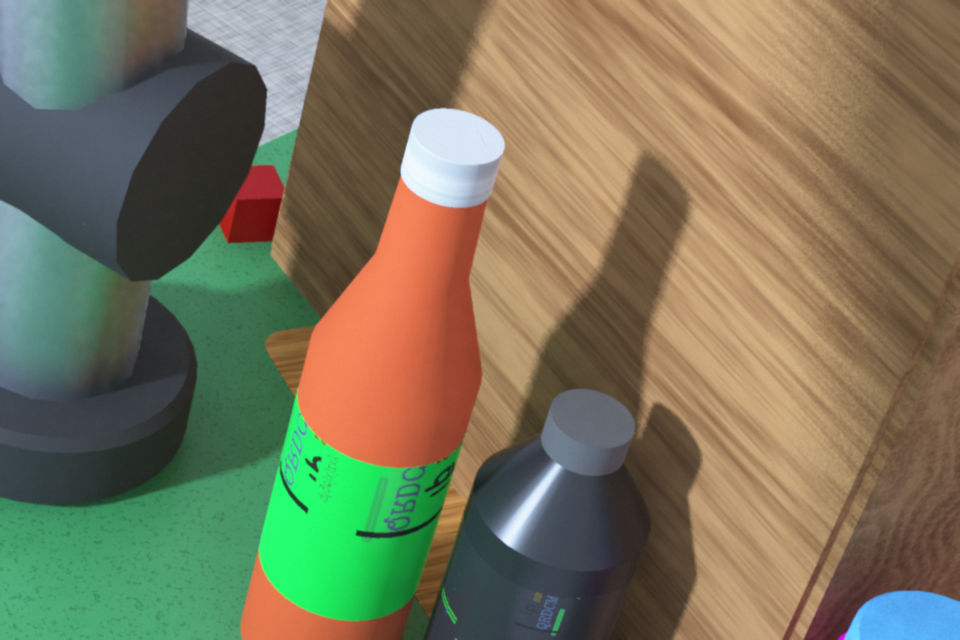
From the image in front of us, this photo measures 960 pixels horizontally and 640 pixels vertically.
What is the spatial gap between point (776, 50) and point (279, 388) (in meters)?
0.316

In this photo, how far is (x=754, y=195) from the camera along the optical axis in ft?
2.510

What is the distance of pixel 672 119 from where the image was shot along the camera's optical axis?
79.3 centimetres

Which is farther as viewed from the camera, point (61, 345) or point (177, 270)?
point (177, 270)

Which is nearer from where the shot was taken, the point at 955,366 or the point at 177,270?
the point at 955,366

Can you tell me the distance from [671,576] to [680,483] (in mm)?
38

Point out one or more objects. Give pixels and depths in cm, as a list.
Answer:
- bottle [381, 407]: 76.4 cm

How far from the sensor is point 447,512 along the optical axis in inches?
37.03

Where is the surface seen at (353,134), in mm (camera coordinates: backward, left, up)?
(-968, 53, 77)

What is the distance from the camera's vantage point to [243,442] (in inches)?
37.20

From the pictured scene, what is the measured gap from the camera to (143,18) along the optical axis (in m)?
0.777

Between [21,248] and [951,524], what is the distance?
34.6cm

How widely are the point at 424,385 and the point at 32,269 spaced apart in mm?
173

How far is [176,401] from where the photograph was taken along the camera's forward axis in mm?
903

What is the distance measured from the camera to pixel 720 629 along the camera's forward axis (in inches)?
32.40

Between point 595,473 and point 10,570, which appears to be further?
point 10,570

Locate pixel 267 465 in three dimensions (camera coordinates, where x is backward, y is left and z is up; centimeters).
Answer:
(-93.8, 8.6, -5.9)

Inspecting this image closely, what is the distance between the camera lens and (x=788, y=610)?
2.591 ft
